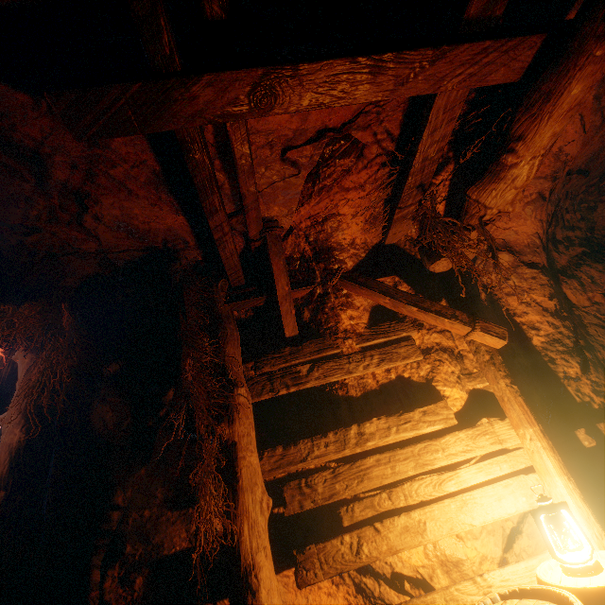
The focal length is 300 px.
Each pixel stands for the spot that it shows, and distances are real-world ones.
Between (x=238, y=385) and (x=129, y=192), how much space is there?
6.35 feet

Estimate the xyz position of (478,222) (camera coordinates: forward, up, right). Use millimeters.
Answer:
(2967, 783, 1729)

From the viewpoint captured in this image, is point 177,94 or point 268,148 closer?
point 177,94

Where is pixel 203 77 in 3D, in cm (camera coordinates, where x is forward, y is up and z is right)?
(168, 125, -55)

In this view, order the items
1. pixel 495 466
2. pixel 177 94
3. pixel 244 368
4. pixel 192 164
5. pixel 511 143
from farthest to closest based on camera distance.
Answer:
pixel 244 368, pixel 495 466, pixel 511 143, pixel 192 164, pixel 177 94

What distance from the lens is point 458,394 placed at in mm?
3240

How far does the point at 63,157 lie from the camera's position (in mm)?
2209

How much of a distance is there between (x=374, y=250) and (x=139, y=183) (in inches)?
99.8

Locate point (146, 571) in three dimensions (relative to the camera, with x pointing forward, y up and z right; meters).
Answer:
(2.71, -2.41, -1.40)

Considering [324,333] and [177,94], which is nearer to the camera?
[177,94]

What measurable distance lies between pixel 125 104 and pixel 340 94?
128 cm

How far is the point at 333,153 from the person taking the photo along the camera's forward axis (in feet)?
8.79

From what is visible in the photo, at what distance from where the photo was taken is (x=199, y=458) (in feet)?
8.59

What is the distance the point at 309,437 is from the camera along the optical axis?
2.93m

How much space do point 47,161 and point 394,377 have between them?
3651 millimetres

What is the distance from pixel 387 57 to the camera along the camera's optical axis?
5.98 ft

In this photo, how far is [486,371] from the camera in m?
3.10

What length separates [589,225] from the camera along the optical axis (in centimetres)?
446

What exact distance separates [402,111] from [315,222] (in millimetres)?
1212

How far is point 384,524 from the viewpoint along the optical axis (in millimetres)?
2592

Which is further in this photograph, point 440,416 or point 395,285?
point 395,285

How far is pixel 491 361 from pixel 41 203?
4.25 metres

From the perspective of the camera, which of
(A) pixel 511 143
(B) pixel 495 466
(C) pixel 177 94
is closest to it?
(C) pixel 177 94
